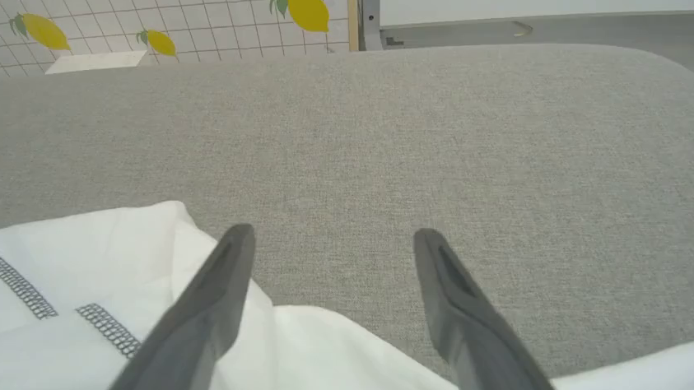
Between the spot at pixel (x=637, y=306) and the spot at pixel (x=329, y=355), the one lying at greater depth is the spot at pixel (x=637, y=306).
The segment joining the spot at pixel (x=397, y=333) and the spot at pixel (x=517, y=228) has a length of 9.7 centimetres.
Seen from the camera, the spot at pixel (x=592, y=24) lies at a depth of 108.3 centimetres.
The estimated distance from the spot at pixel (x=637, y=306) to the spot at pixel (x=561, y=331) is 4.5 centimetres.
